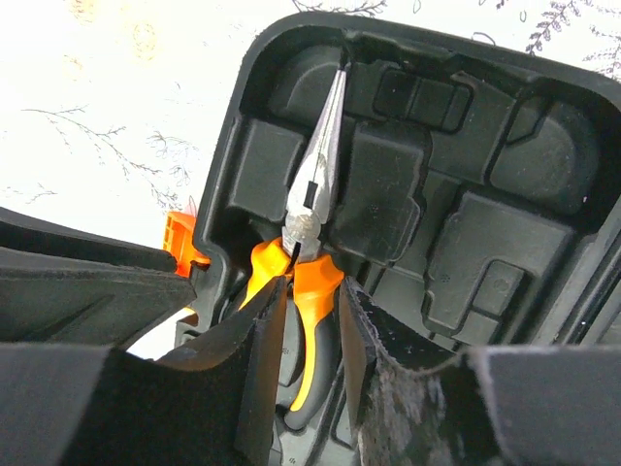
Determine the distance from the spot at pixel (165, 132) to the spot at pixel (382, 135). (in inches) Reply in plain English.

The straight-line distance between the spot at pixel (165, 132) and the spot at pixel (382, 135) is 4.8in.

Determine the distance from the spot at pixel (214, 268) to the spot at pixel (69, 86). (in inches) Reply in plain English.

The straight-line distance between the spot at pixel (214, 268) and the spot at pixel (69, 86) is 5.7in.

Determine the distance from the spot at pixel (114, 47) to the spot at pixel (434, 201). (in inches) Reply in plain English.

The straight-line distance between the spot at pixel (114, 47) and the spot at pixel (434, 201) is 7.2in.

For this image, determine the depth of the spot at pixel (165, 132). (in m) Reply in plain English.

The distance from the camera to the spot at pixel (165, 132) is 0.201m.

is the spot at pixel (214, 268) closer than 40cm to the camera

yep

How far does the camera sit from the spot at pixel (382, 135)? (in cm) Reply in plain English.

Looking through the camera, the spot at pixel (382, 135) is about 14.4cm away.

